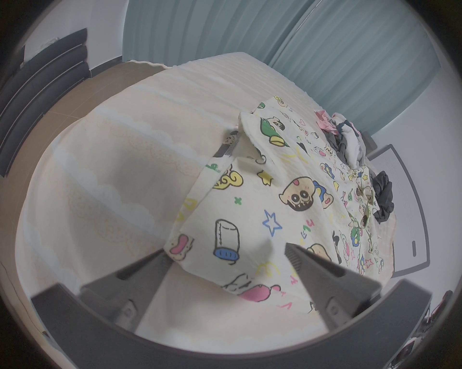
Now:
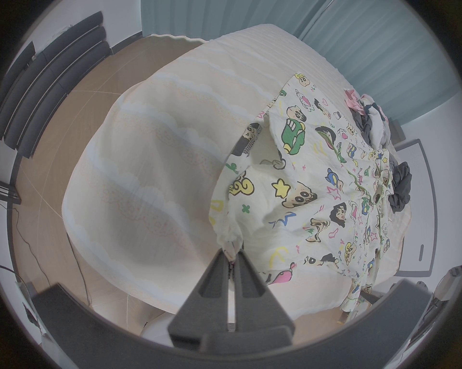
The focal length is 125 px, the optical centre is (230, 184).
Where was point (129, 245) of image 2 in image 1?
moved
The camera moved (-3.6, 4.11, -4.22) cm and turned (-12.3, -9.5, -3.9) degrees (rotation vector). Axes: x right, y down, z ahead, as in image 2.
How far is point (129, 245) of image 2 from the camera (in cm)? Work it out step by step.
In image 1: it moved, so can't triangulate
Depth ≈ 8.9 cm
